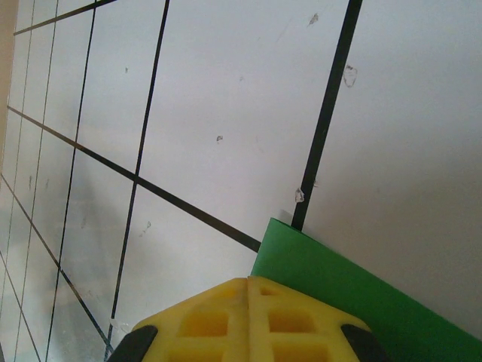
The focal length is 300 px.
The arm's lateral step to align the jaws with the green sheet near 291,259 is 0.013 m to the right.
